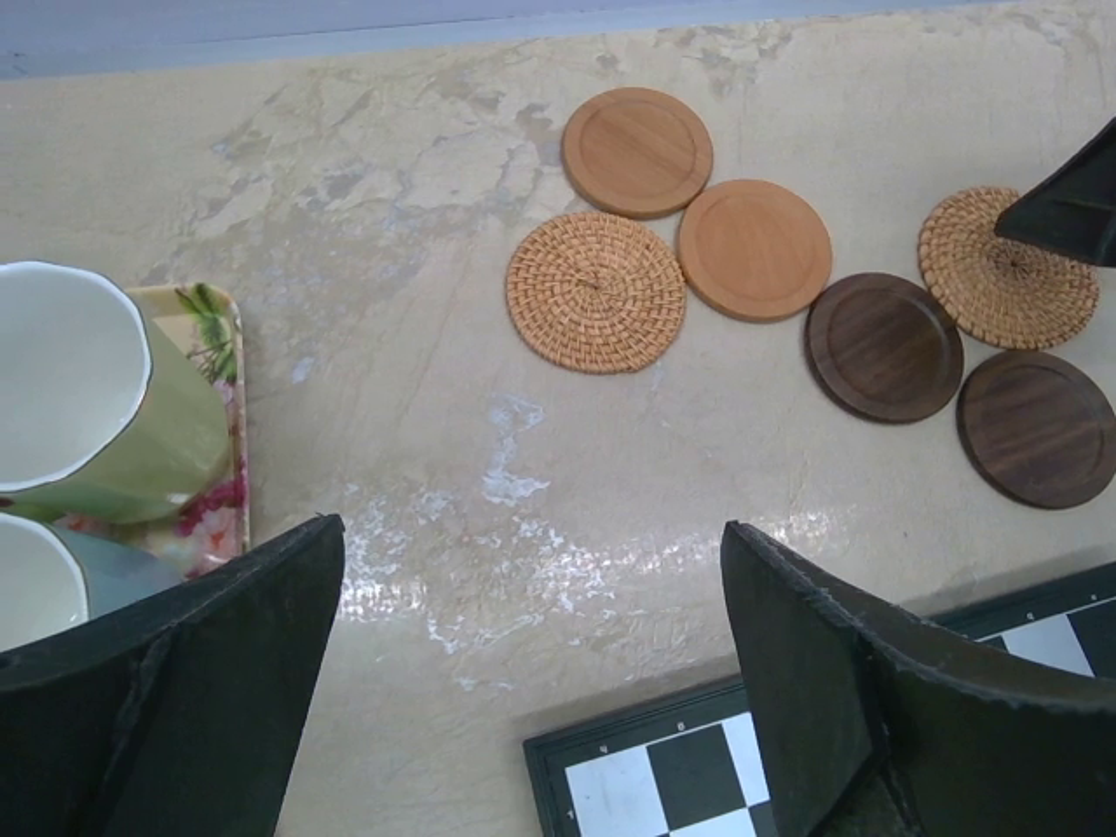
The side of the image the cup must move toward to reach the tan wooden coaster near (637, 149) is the right.
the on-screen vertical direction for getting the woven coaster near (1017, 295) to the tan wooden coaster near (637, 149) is up
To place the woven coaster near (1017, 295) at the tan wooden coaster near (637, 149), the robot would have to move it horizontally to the left in the image.
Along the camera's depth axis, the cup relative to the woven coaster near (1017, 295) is closer.
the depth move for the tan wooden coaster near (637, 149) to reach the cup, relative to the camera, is closer
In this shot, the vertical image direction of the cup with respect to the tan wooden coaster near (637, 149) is down.
